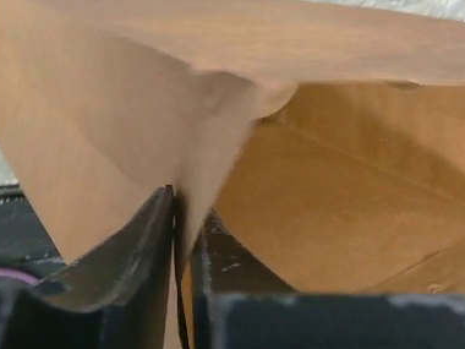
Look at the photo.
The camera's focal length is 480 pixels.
Is the brown paper bag at [448, 185] farther from the left or right edge of the photo?
A. left
B. right
Answer: A. left
If the brown paper bag at [448, 185] must end up exactly halfway across the photo, which way does it travel, left or right?
A. right
B. left
Answer: B. left
